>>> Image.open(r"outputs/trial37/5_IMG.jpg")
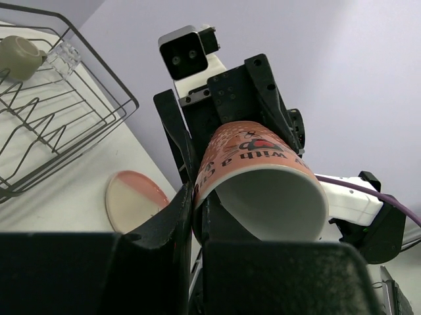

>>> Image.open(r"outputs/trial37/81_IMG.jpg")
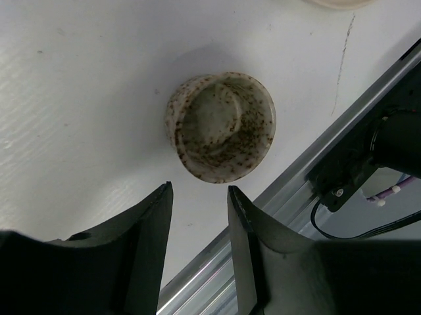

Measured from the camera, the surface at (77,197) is 175 millimetres away.
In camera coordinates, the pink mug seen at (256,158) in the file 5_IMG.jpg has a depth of 120 millimetres.
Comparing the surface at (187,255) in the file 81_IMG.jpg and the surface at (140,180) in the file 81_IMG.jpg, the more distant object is the surface at (187,255) in the file 81_IMG.jpg.
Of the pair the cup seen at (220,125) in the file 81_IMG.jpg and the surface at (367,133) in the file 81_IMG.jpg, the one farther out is the surface at (367,133) in the file 81_IMG.jpg.
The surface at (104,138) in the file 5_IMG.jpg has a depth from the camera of 620 millimetres.
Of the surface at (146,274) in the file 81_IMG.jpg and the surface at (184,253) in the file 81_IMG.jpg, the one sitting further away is the surface at (184,253) in the file 81_IMG.jpg.
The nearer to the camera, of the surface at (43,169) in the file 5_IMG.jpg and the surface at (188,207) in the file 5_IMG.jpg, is the surface at (188,207) in the file 5_IMG.jpg.
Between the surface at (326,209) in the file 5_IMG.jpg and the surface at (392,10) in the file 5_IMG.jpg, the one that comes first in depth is the surface at (326,209) in the file 5_IMG.jpg.
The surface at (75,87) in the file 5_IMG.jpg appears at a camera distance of 624 millimetres.
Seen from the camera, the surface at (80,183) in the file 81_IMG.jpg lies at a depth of 172 millimetres.
